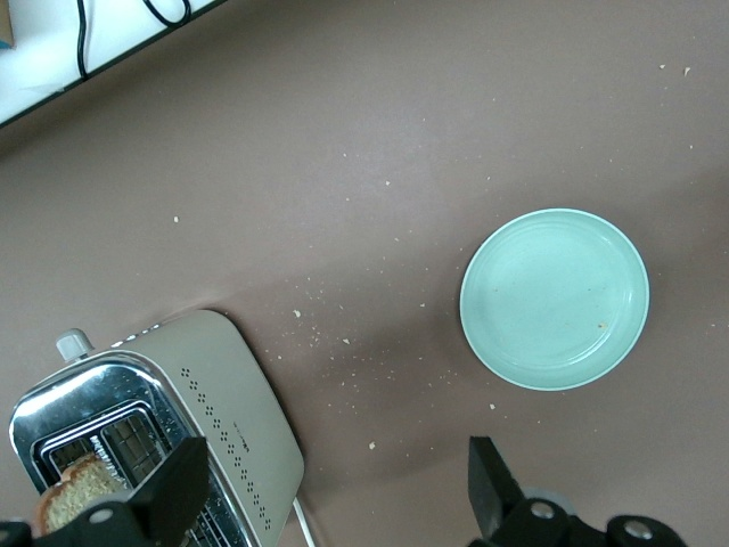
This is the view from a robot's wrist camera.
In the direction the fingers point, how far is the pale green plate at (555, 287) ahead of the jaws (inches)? Roughly 12.7 in ahead of the tips.
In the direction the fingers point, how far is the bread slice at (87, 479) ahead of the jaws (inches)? Roughly 7.2 in ahead of the tips.
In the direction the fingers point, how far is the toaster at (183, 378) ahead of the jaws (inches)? Roughly 8.0 in ahead of the tips.
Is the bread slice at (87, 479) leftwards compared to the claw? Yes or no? Yes
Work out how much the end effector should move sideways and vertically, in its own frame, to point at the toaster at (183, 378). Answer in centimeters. To line the gripper up with the toaster at (183, 378) in its own frame, it should move 14.5 cm to the left and 4.0 cm down.
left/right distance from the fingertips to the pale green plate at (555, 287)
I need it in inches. That's 8.5 in to the right.
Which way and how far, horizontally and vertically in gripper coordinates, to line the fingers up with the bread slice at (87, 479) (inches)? Go 8.6 in to the left and 4.6 in down.
